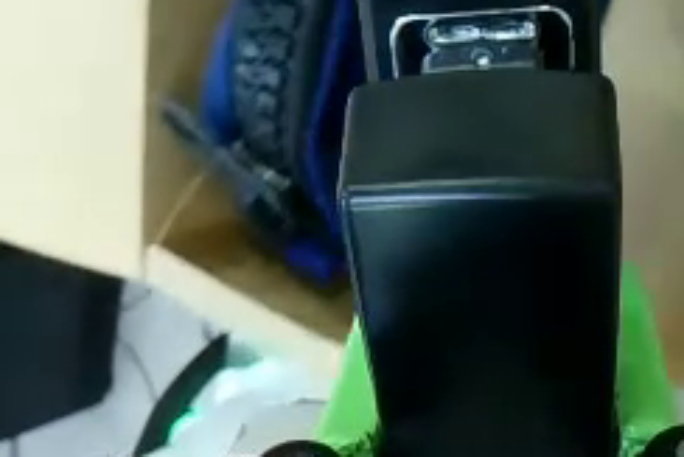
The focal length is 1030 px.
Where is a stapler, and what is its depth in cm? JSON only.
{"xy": [480, 234], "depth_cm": 9.7}
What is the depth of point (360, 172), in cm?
9.9
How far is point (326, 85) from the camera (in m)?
0.23
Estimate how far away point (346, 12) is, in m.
0.23
